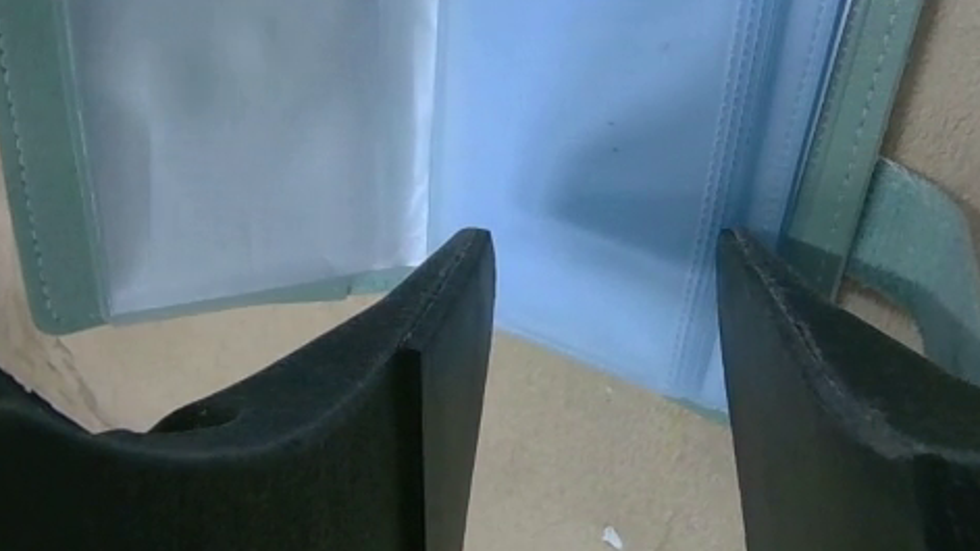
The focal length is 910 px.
The sage-green card holder at column 392, row 9 lies to the gripper's left.
